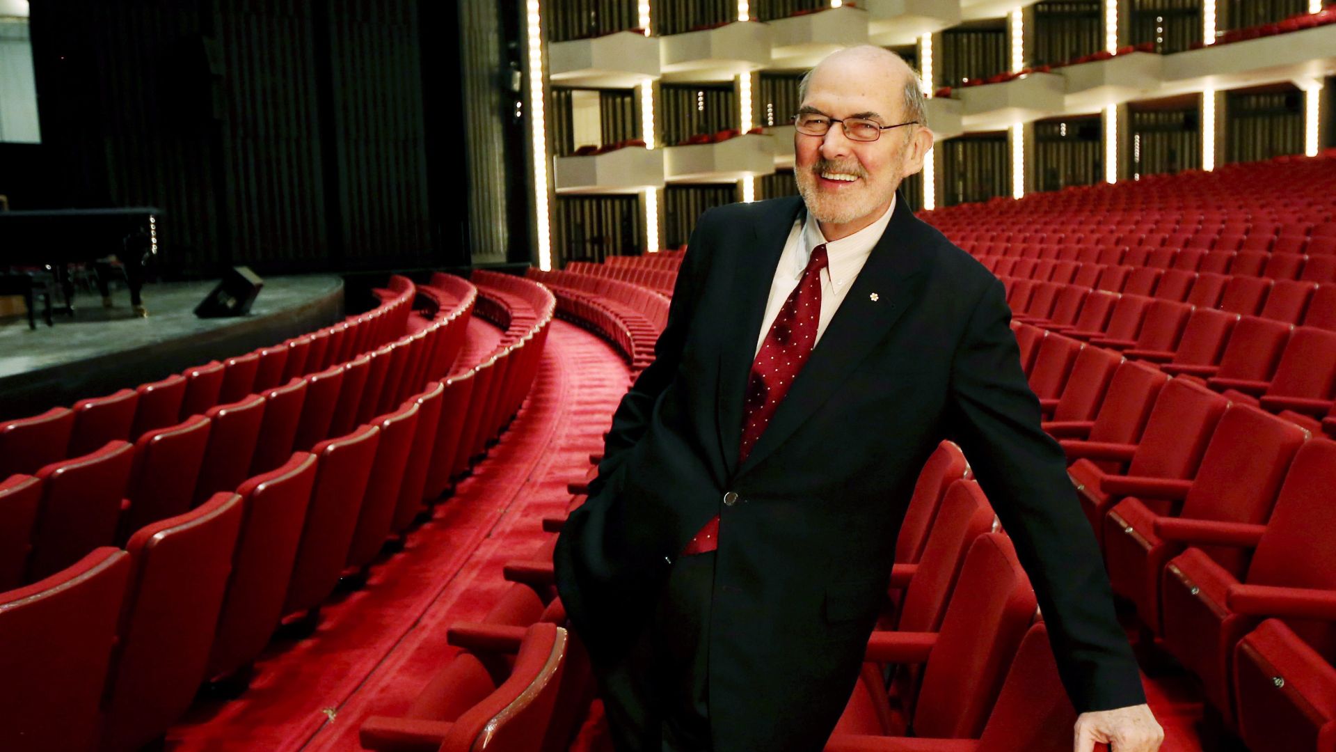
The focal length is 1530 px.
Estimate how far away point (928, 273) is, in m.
1.781
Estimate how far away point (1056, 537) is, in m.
1.700
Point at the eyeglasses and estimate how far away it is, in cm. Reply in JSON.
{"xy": [849, 124], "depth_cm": 179.6}
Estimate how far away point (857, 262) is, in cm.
183.8
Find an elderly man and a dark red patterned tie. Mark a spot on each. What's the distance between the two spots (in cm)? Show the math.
Elderly man: at (817, 454), depth: about 174.2 cm
Dark red patterned tie: at (775, 372), depth: about 180.2 cm
Gap in the image plane: about 10.3 cm
Depth gap = 180.2 - 174.2 = 6.0 cm
Distance = sqrt(gap in the image plane^2 + depth gap^2) = sqrt(10.3^2 + 6.0^2) = 11.9 cm
